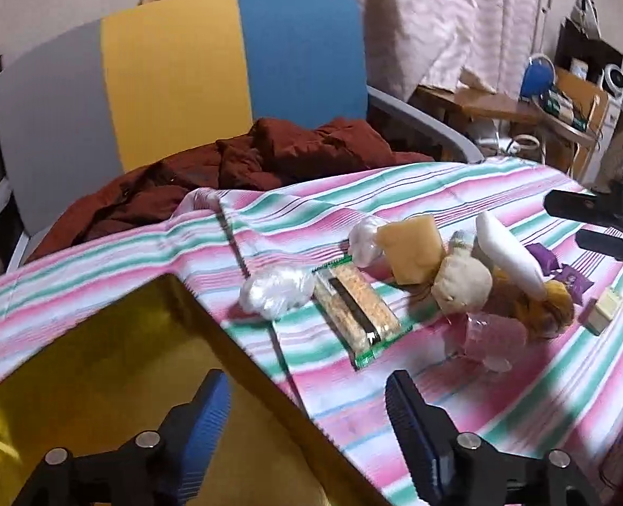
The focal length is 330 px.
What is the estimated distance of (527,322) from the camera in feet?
0.894

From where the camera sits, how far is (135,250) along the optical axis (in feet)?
1.184

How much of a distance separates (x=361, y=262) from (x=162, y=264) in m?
0.219

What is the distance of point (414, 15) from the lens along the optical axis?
0.806 metres

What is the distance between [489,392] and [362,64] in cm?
96.6

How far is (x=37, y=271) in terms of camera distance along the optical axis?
0.335 meters

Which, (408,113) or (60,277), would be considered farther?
(408,113)

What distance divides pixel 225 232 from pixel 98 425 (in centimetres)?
25.1

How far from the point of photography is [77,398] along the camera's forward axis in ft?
0.707

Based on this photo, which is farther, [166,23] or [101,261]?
[166,23]

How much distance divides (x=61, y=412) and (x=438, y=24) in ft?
4.285

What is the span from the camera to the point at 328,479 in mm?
181

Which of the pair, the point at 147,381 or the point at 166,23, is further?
the point at 166,23

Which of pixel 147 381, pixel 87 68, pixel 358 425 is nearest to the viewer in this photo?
pixel 358 425

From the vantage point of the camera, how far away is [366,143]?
0.510 metres

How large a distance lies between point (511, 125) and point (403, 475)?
132.4cm

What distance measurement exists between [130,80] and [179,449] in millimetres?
900

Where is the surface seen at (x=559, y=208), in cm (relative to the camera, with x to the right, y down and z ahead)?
(16.2, -3.4, 17.0)

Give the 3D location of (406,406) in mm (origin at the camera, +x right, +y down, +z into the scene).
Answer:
(28, 44, 86)

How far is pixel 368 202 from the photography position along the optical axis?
0.433 m

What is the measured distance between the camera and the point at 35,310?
0.941ft

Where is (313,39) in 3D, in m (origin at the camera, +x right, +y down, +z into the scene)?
(0.007, -0.617, 0.806)

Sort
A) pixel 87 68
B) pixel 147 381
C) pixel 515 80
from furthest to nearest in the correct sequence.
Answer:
pixel 515 80 > pixel 87 68 > pixel 147 381
